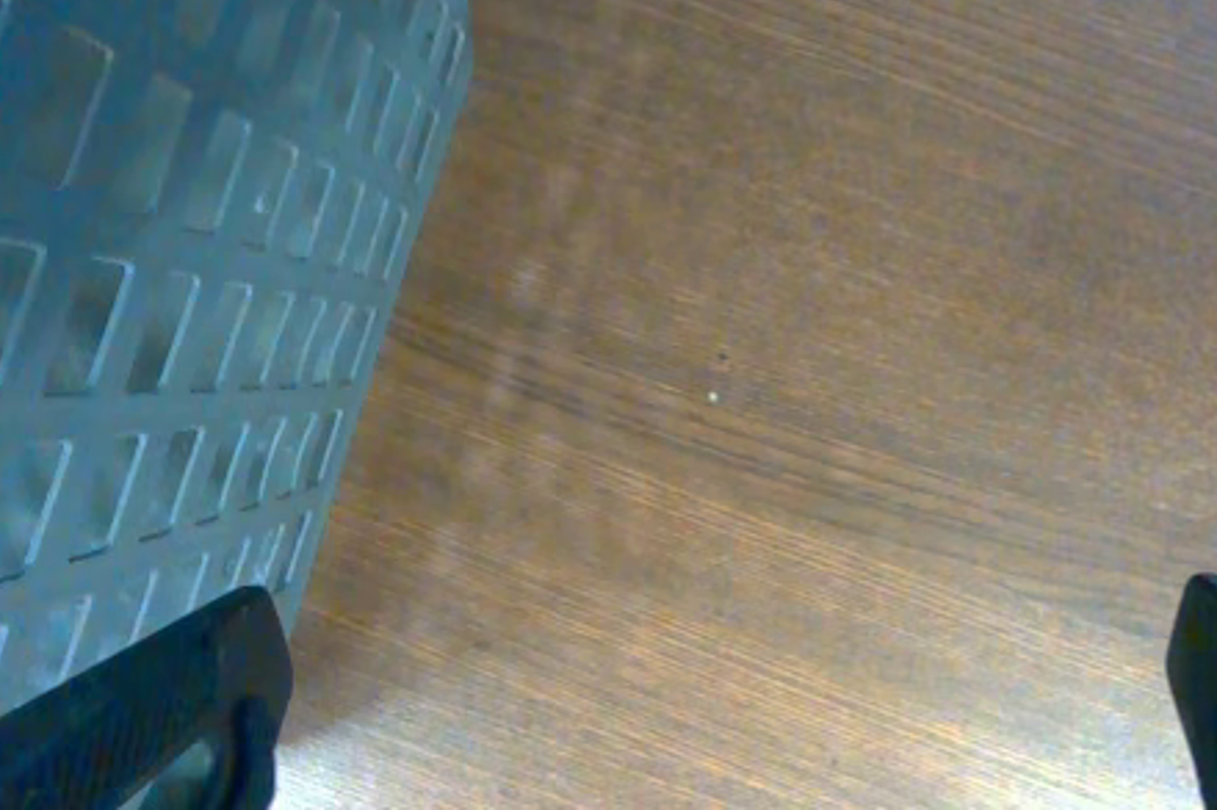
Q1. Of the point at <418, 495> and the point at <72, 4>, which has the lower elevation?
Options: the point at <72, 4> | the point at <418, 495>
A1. the point at <418, 495>

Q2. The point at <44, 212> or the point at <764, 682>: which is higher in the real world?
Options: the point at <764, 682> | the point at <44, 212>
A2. the point at <44, 212>

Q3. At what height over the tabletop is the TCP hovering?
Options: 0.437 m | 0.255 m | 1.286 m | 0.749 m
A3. 0.255 m

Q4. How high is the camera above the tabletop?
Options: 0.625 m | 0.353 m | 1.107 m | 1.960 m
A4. 0.353 m

